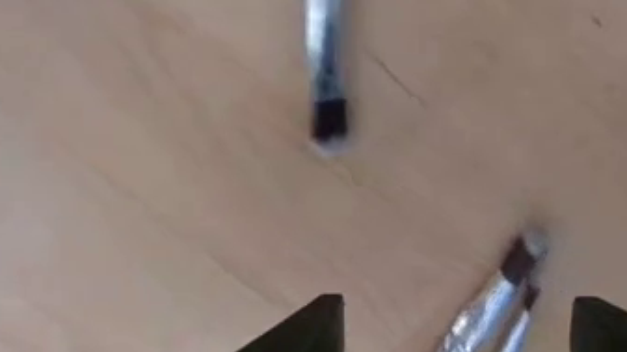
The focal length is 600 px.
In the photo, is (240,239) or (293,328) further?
(240,239)

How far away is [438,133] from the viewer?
0.137 metres

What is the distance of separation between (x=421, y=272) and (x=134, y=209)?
0.244ft

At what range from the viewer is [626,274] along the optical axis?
5.36 inches

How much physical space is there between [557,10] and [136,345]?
0.140m

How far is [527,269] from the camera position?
0.462 ft

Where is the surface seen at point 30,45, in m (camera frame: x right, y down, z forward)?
(-0.064, -0.030, 0.154)

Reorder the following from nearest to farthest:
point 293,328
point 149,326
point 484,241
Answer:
1. point 293,328
2. point 484,241
3. point 149,326

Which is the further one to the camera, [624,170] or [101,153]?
[101,153]

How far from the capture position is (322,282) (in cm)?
15.6

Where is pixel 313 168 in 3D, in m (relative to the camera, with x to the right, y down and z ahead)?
(0.001, -0.002, 0.147)

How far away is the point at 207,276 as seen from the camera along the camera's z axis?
0.163m

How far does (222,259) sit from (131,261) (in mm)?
25

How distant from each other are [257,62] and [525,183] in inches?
2.65

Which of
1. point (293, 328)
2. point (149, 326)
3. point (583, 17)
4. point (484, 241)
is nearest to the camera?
point (293, 328)

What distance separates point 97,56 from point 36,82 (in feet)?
0.058

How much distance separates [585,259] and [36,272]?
14.5 centimetres

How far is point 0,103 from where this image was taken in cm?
16.1

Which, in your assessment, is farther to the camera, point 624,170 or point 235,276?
point 235,276

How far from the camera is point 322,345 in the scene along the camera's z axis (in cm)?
8.6

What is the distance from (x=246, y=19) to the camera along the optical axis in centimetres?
14.0

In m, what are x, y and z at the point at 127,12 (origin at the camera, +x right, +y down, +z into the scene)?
(-0.041, -0.036, 0.146)

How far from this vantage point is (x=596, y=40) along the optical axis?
0.123 m
